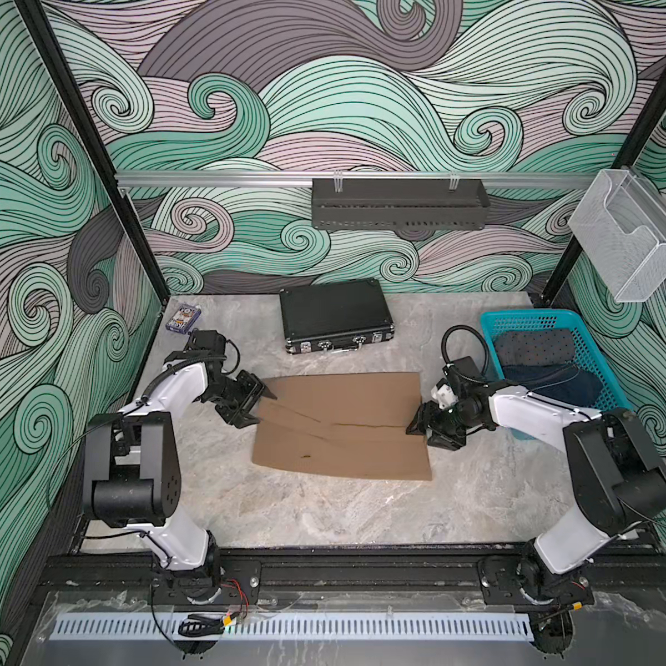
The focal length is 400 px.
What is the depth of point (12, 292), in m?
0.702
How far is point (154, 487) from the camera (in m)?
0.468
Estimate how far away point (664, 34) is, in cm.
76.5
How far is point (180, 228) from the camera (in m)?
1.106
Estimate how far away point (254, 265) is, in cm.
122.2
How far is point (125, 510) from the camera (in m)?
0.464
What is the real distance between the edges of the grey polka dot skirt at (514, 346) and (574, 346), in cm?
15.1
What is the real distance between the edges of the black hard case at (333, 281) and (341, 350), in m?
0.225
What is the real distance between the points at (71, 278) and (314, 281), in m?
0.627
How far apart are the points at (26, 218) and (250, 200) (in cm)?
48.3
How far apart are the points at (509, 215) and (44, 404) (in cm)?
115.3
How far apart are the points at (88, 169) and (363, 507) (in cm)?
96.1
